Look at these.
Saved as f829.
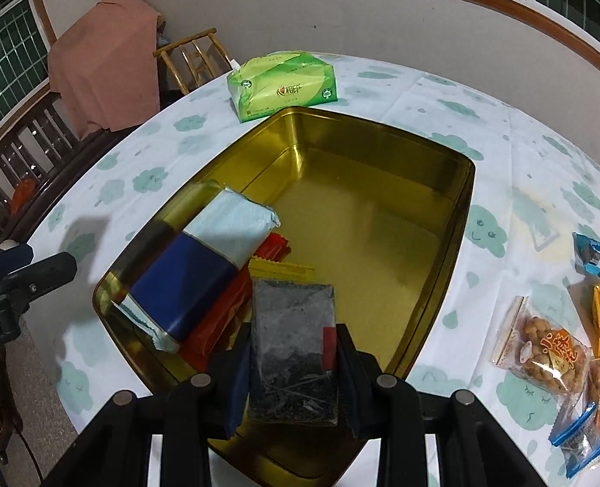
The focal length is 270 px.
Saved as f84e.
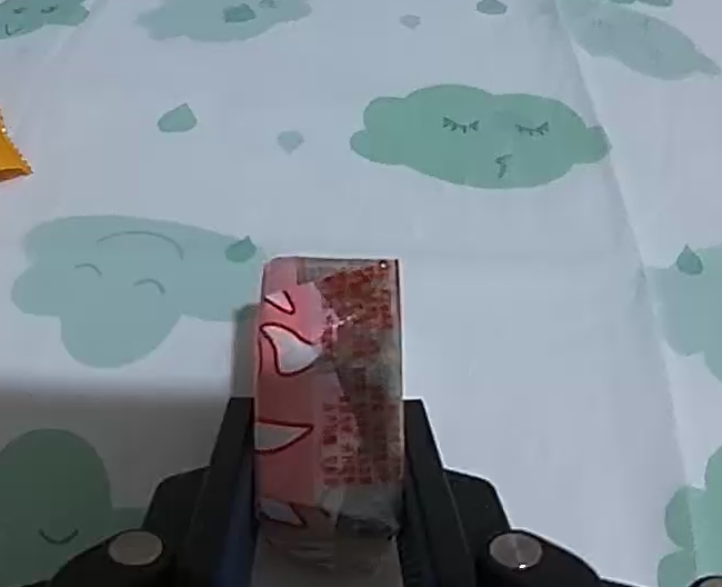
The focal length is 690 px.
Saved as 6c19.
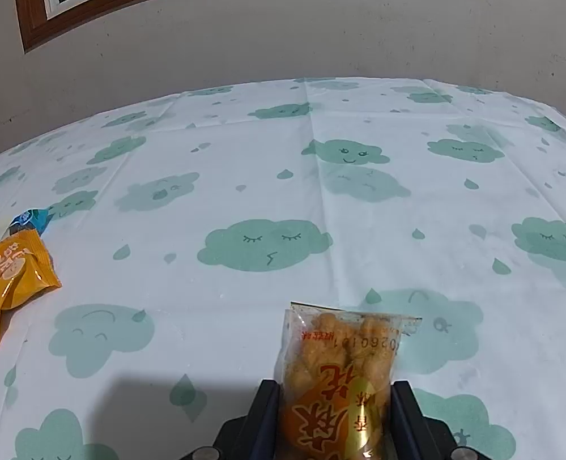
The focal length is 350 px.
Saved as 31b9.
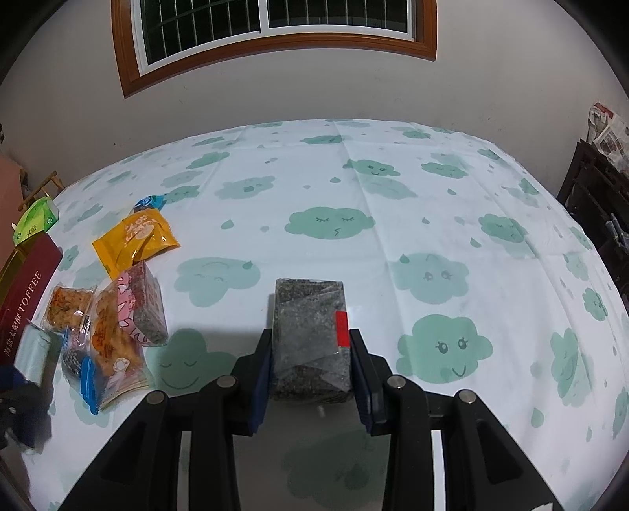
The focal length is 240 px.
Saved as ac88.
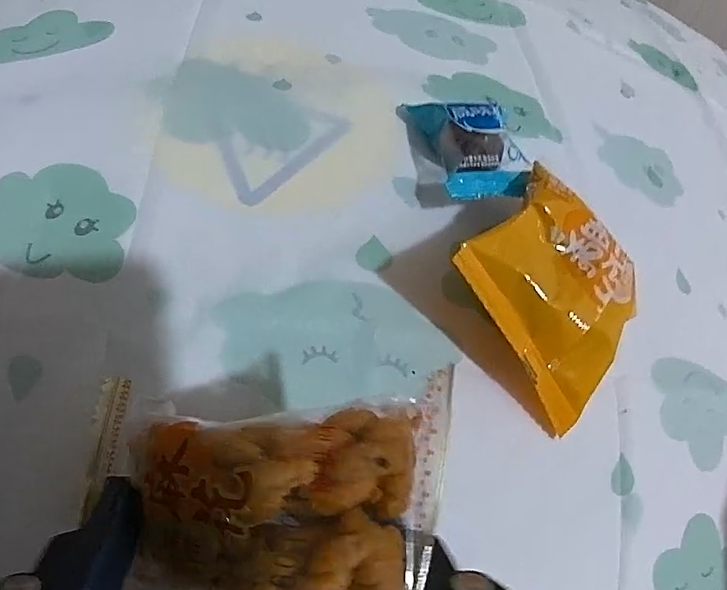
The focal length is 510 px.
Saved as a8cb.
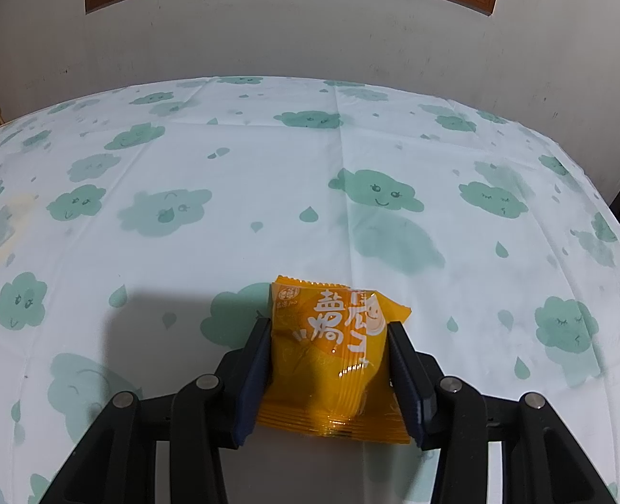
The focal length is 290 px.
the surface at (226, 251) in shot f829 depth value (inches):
6.5
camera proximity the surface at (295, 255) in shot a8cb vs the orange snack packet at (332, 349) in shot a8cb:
orange snack packet at (332, 349) in shot a8cb
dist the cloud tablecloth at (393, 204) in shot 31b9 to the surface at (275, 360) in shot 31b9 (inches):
7.1
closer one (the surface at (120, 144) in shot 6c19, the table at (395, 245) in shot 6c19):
table at (395, 245) in shot 6c19
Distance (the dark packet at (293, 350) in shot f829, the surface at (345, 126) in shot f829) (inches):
7.5
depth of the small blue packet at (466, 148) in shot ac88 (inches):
6.7
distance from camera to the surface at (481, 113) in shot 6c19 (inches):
13.9
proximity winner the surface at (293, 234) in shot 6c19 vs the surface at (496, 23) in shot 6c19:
surface at (293, 234) in shot 6c19
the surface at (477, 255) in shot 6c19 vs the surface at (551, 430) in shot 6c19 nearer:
surface at (551, 430) in shot 6c19
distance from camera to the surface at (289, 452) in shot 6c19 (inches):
3.4
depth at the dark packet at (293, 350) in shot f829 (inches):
3.8
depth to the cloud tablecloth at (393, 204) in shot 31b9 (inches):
8.4
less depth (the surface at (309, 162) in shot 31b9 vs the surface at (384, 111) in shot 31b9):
surface at (309, 162) in shot 31b9
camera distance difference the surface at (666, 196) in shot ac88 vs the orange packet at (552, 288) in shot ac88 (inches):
3.4
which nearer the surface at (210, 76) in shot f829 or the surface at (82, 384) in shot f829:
surface at (82, 384) in shot f829
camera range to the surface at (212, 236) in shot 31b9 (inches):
7.7
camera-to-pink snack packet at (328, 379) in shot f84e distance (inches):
4.2
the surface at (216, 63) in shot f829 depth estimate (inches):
53.4
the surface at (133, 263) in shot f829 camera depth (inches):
6.2
